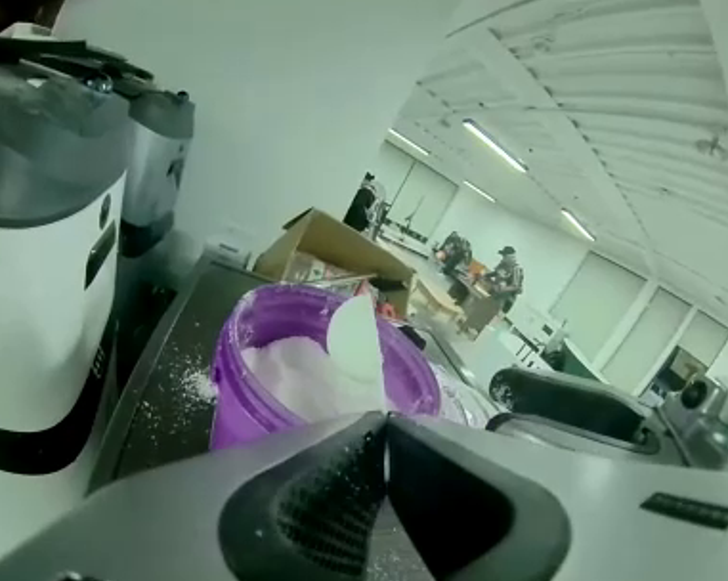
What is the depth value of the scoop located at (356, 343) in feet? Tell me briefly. Looks like 0.5 feet.
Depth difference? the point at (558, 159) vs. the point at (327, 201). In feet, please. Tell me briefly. Estimated 4.7 feet.
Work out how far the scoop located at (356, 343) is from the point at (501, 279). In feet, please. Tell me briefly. Around 15.5 feet, point to point.
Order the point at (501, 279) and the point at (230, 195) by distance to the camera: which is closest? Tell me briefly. That's the point at (230, 195).
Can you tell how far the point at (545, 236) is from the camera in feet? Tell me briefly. Estimated at 15.5 feet.
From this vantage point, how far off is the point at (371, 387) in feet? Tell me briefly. 0.4 feet from the camera.
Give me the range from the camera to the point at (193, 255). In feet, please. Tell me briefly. Somewhere near 4.6 feet.
